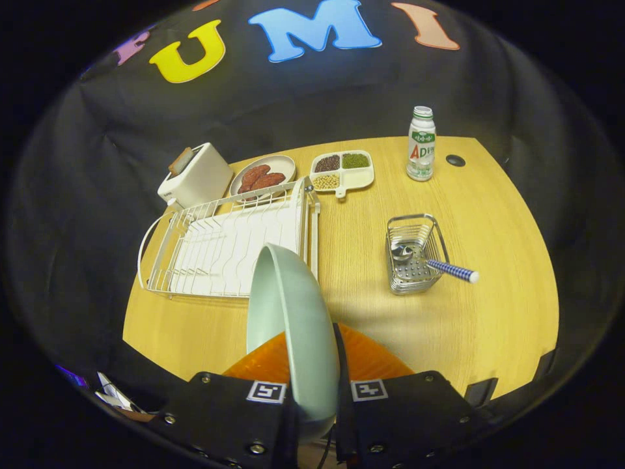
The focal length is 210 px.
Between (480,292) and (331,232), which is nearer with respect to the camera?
(480,292)

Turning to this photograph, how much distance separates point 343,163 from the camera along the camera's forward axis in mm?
519

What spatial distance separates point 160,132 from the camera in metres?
0.599

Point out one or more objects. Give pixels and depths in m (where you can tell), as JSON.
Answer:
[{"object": "pale green round plate", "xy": [289, 326], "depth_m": 0.087}, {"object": "white wire dish rack", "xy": [224, 247]}, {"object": "small metal wire basket", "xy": [416, 253]}, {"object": "light wooden table", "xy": [484, 313], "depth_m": 0.232}, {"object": "blue-and-white checked handle", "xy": [452, 270]}, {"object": "white toaster", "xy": [194, 176], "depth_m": 0.483}]

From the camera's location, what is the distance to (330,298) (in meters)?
0.340

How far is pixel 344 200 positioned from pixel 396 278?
9.44 inches

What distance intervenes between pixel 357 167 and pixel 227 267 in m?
0.407

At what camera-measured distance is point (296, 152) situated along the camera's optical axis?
65.2 centimetres

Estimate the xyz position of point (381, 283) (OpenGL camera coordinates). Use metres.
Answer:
(0.113, -0.091, -0.330)

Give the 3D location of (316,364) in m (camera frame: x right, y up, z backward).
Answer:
(0.001, -0.064, -0.076)

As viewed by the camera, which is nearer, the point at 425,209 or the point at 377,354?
the point at 377,354

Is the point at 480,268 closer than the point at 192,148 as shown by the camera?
Yes

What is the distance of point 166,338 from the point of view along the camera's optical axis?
37.6cm

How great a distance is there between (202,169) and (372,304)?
1.842 ft

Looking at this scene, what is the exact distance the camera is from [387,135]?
668 millimetres

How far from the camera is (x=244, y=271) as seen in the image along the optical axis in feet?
1.376

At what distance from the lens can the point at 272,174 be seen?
568 millimetres

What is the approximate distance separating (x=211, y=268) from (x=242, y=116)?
590 millimetres
